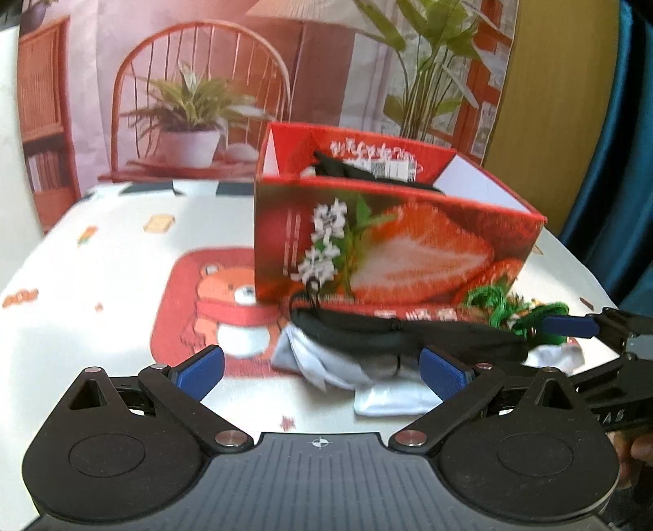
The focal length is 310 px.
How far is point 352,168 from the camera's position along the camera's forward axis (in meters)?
0.336

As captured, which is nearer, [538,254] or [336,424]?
[336,424]

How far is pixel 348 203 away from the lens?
231 millimetres

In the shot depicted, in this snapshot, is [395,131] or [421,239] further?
[395,131]

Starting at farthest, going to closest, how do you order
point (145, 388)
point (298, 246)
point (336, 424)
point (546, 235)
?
point (546, 235) > point (298, 246) > point (336, 424) > point (145, 388)

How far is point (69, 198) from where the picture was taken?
0.561 metres

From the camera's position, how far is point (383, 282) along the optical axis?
0.943ft

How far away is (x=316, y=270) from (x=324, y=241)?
0.031 m

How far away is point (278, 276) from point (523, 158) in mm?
764

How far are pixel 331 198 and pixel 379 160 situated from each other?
0.235 m

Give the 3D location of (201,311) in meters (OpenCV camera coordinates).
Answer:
(-0.112, 0.036, 0.265)

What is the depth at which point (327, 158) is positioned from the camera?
0.331m

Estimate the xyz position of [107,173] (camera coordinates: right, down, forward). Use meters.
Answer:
(-0.511, -0.236, 0.559)

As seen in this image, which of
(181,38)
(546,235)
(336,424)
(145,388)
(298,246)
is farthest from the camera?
(546,235)

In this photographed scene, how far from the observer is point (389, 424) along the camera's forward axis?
0.671 feet

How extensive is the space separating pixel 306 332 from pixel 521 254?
9.96 inches

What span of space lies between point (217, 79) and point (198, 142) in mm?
146

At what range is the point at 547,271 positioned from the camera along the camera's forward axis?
1.424ft

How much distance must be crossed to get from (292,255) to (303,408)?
0.412ft

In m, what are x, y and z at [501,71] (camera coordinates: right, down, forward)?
(0.427, -0.476, 0.503)

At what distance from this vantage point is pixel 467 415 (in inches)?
2.50

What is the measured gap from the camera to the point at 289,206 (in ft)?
0.747

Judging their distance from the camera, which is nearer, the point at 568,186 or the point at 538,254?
the point at 538,254
